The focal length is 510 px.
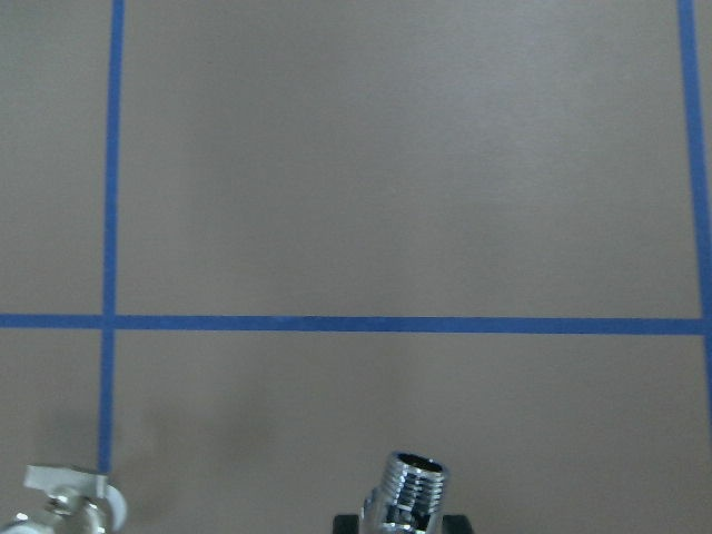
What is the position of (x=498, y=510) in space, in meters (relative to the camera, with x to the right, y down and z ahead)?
(0.089, 0.152, 0.319)

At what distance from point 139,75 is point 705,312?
416mm

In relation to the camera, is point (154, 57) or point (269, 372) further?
point (154, 57)

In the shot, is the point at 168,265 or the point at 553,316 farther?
the point at 168,265

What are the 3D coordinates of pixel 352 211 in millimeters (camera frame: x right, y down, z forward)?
(-3, -36, 349)

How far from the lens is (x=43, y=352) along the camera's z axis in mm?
366

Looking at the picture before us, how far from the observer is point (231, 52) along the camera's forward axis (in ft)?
1.216

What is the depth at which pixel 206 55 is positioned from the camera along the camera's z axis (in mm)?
373

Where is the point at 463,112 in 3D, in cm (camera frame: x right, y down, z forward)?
(7.2, -10.2, 34.6)

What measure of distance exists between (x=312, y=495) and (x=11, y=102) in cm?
36.5

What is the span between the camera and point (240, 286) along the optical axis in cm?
35.3

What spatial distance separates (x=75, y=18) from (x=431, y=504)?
16.56 inches

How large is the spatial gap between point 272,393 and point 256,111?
196mm

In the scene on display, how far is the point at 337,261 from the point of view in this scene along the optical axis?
34.7 centimetres

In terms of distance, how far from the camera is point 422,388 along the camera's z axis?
0.331m

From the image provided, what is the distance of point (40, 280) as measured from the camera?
372 millimetres

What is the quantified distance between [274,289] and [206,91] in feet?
0.501

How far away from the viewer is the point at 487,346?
1.079 ft

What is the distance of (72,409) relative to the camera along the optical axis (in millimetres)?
359

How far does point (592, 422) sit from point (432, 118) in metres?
0.220
